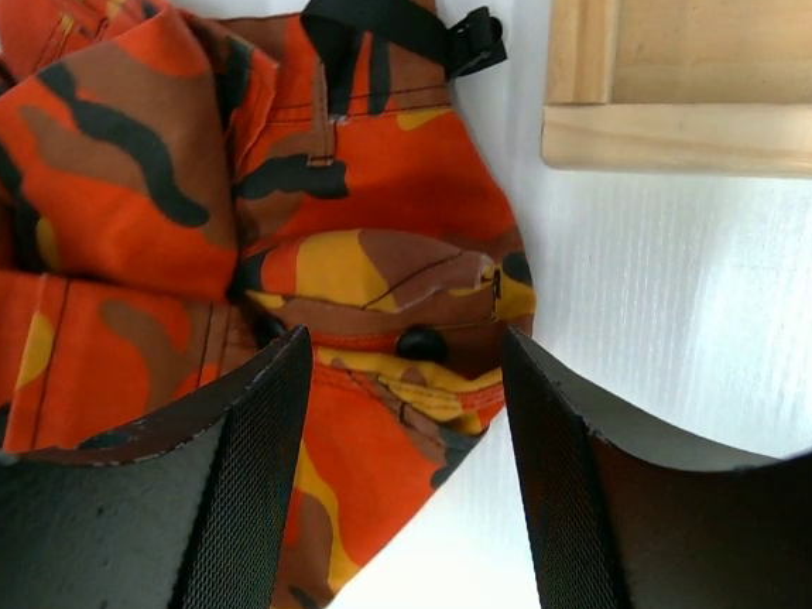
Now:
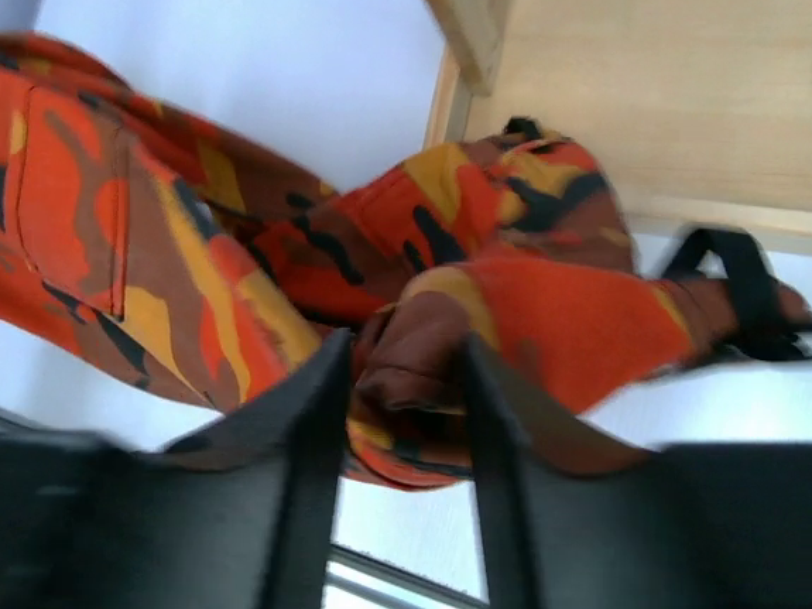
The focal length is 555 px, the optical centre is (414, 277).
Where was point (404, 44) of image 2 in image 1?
out of view
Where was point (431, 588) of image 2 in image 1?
out of view
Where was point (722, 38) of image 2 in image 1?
out of view
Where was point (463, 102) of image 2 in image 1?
out of view
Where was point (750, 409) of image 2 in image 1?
out of view
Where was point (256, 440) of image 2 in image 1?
on the gripper
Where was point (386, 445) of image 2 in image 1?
moved
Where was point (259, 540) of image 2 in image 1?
on the gripper
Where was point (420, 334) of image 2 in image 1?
moved
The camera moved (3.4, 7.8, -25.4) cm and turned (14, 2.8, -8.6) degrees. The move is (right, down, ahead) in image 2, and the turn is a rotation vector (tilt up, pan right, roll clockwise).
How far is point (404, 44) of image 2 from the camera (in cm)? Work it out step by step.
Match in image 1: out of view, so can't triangulate
Depth by eye ≈ 48.6 cm
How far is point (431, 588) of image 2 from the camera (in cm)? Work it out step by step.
Match in image 1: out of view, so can't triangulate
Depth by eye ≈ 41.6 cm
